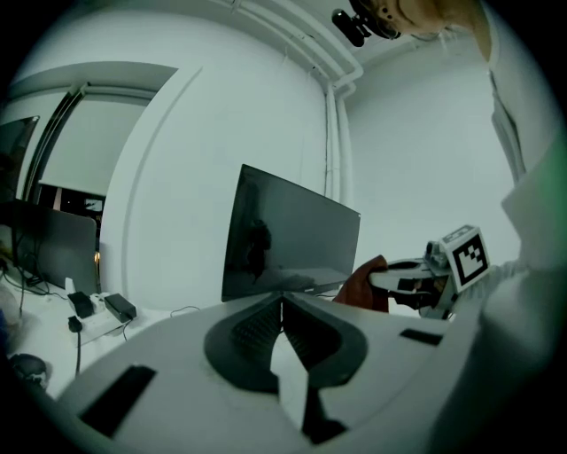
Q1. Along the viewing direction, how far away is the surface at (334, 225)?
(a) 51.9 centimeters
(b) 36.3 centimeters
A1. (a) 51.9 centimeters

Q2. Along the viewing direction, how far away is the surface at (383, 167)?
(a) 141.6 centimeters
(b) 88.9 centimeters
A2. (b) 88.9 centimeters

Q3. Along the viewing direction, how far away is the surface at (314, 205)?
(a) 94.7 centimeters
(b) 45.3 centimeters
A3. (b) 45.3 centimeters

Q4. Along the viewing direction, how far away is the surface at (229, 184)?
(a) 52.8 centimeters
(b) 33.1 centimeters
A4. (a) 52.8 centimeters

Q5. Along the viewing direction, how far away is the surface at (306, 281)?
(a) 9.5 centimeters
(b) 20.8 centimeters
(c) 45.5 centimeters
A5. (c) 45.5 centimeters

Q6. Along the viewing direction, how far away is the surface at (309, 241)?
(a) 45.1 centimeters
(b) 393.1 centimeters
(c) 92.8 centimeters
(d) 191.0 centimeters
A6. (a) 45.1 centimeters

